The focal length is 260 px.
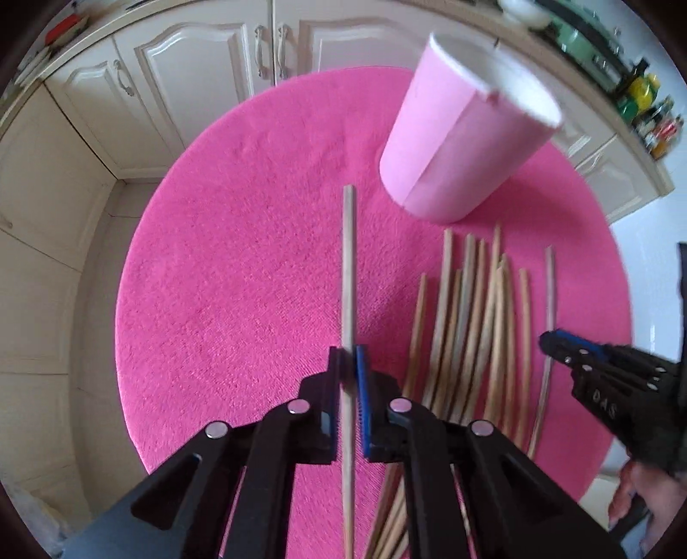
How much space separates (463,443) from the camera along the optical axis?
0.216ft

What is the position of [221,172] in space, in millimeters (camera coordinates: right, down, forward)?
(-88, -81, 158)

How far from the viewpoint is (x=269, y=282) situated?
146mm

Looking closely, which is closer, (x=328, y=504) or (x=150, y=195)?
(x=328, y=504)

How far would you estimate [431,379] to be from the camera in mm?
144

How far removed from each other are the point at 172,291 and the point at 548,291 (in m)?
0.280

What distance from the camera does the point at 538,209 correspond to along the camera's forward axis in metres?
0.196

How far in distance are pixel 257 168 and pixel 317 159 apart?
1.67 inches

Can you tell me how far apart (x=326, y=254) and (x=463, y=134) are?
10.0 centimetres

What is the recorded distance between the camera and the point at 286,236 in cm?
15.5

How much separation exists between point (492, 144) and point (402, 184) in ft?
0.230

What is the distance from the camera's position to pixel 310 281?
150mm

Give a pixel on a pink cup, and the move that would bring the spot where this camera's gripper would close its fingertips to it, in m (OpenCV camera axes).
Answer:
(464, 138), offset (0.054, -0.103, -0.033)

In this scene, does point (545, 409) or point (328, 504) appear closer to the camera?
point (328, 504)

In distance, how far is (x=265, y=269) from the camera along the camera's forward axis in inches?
5.82

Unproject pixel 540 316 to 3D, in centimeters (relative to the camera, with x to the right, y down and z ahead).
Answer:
(15.5, 2.3, 16.9)

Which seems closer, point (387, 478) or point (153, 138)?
point (387, 478)

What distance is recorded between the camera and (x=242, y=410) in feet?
0.417

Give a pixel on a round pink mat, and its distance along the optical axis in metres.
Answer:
[241,267], 0.146 metres
